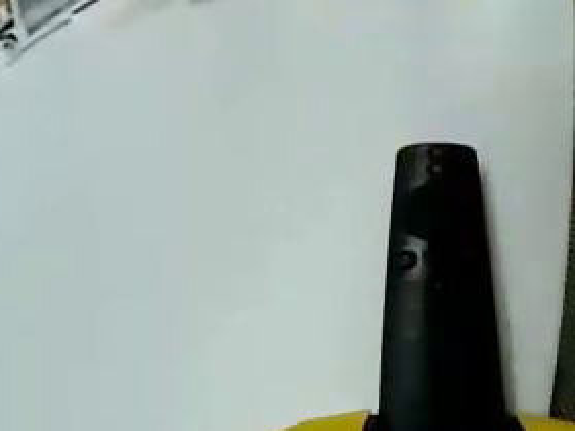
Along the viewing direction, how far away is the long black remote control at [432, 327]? 4.5 in.
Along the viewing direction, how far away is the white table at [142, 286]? 7.7 in.
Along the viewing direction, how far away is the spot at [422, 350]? 4.4 in.
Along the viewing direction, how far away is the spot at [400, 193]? 6.4 in.
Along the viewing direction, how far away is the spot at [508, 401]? 4.4 in.
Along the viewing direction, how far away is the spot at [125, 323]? 7.3 in.
